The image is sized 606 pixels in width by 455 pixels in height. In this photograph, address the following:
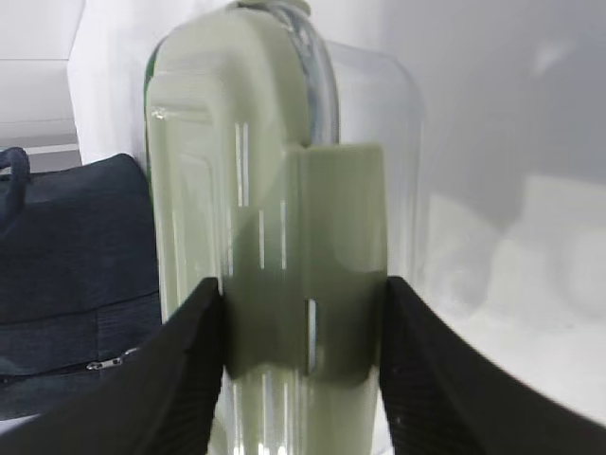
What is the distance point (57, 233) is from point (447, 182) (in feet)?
1.151

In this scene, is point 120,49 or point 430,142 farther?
point 120,49

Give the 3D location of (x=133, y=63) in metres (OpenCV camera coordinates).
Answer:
(-0.181, -0.155, 0.495)

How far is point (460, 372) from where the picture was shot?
77 mm

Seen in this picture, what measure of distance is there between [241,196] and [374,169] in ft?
0.095

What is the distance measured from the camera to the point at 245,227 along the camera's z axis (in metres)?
0.101

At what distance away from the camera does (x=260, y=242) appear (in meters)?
0.099

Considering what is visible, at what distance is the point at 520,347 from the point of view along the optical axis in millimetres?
153

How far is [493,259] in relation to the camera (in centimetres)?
15.6

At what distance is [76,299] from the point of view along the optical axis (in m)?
0.374

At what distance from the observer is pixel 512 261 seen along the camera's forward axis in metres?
0.150

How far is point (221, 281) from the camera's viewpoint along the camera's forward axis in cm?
11.3

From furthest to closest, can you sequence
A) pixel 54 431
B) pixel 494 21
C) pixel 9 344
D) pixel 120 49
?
pixel 120 49 > pixel 9 344 > pixel 494 21 > pixel 54 431

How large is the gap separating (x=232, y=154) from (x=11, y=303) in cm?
33.9

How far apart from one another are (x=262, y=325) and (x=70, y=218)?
14.50 inches

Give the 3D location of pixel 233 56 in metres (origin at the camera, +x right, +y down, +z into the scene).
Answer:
(-0.016, -0.033, 0.101)

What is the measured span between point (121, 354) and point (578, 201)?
14.25 inches

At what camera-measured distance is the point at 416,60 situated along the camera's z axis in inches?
6.66

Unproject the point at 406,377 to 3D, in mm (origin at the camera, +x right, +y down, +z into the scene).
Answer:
(19, 32, 90)

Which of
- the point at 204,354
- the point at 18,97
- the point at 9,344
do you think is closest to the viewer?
the point at 204,354

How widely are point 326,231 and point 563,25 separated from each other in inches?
3.51

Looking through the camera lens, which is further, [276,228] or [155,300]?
[155,300]

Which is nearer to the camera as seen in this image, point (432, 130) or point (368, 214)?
point (368, 214)
